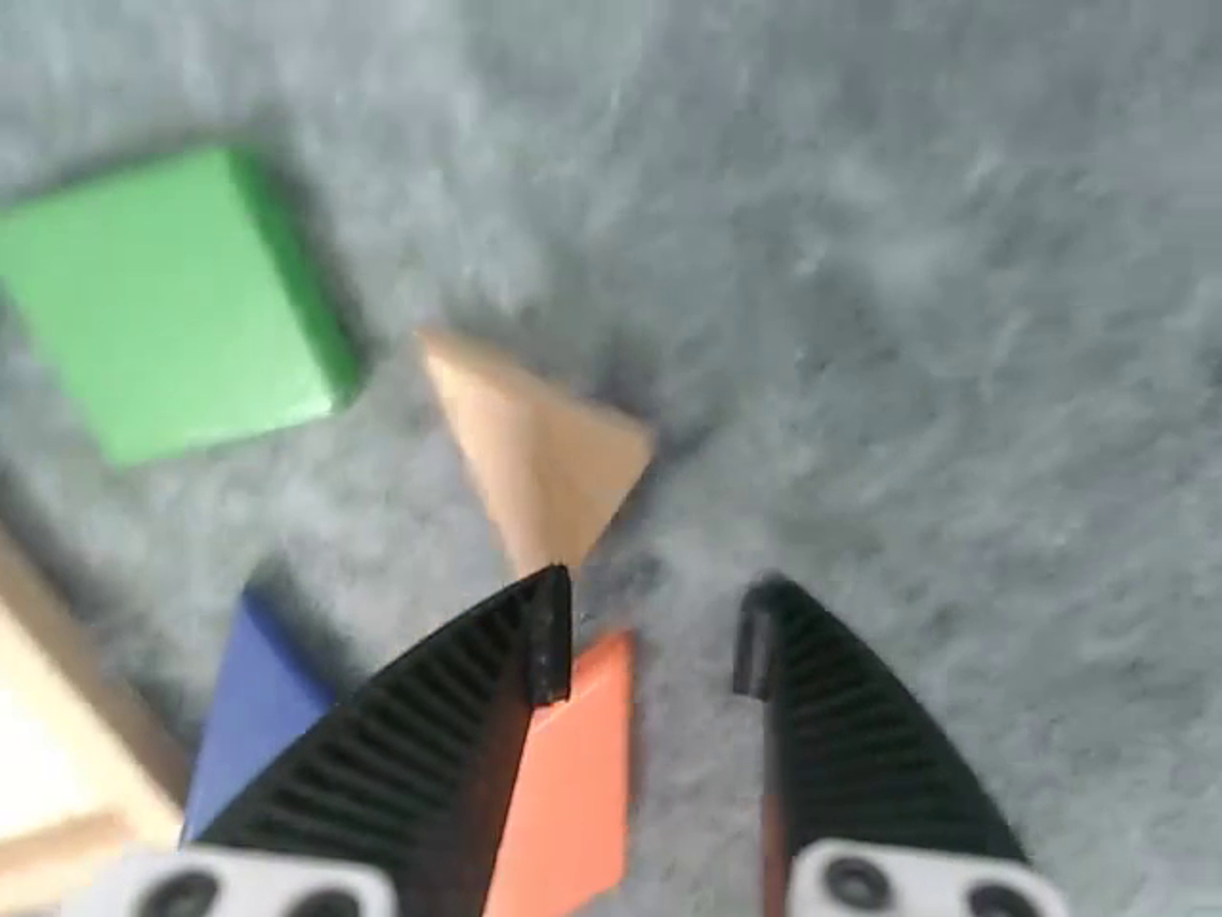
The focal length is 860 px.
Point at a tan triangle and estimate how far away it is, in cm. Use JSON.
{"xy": [558, 459], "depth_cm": 11.6}
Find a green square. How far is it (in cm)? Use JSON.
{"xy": [163, 281], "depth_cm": 10.9}
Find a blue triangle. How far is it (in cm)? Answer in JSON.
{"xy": [270, 698], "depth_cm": 13.4}
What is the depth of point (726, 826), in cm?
15.3
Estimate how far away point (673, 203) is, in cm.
10.7
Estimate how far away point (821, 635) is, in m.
0.110
